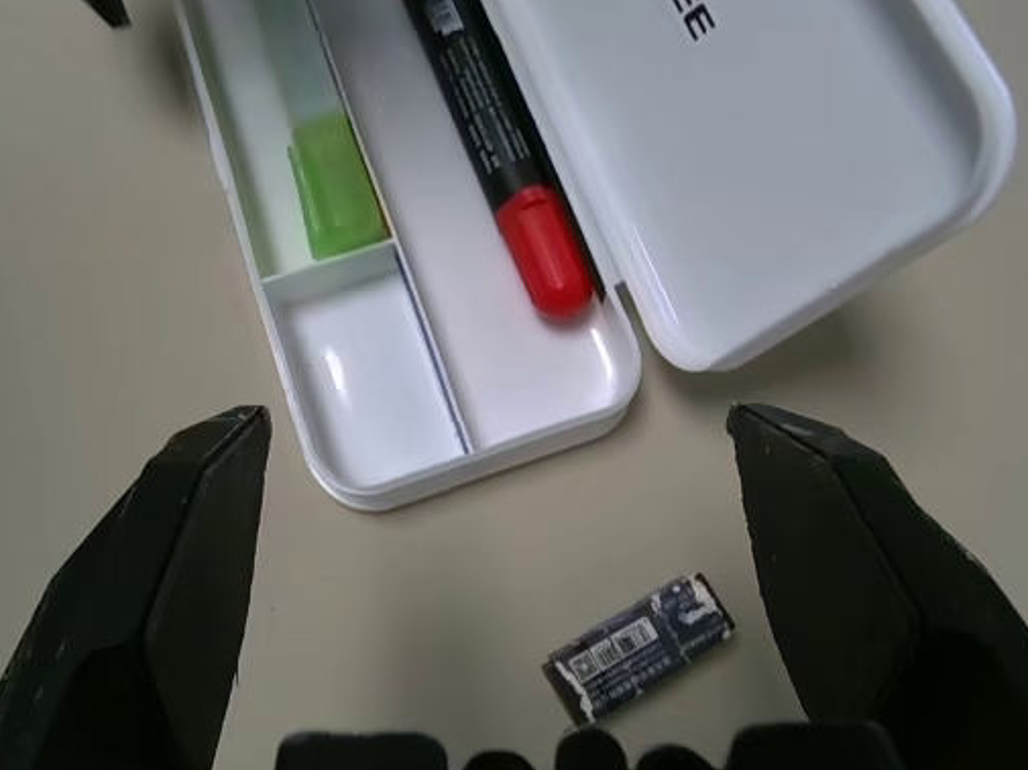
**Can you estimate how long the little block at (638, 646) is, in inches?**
~1.7in

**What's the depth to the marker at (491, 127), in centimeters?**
~21.6cm

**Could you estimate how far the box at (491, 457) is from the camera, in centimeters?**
~19.5cm

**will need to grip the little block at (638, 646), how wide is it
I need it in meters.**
~0.017m

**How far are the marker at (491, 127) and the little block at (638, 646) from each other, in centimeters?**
~13.7cm

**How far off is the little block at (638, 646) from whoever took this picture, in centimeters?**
~17.9cm

